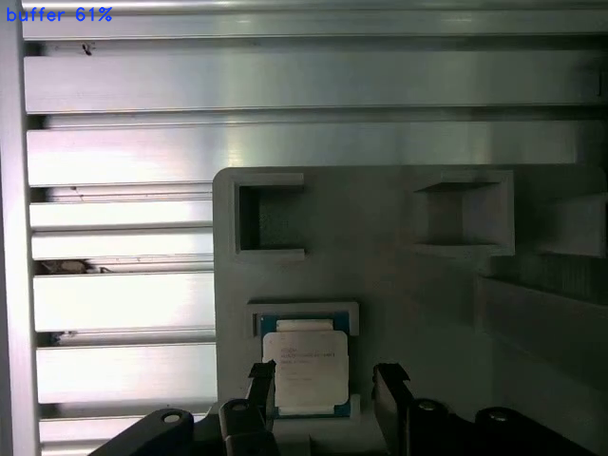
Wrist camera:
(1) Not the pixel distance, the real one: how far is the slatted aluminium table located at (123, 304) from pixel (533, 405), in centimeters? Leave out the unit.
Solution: 23.4
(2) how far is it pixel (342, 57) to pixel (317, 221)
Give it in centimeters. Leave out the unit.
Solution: 9.2
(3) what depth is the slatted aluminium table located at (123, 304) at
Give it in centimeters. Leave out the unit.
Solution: 20.5
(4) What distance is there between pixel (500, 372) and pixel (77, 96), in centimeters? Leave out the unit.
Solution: 27.7
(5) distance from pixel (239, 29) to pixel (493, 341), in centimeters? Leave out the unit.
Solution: 22.0
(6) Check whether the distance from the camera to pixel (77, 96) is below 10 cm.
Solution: No.
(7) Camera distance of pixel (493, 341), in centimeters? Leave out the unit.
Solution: 20.5
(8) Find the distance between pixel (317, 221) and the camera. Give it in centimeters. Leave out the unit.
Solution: 20.1
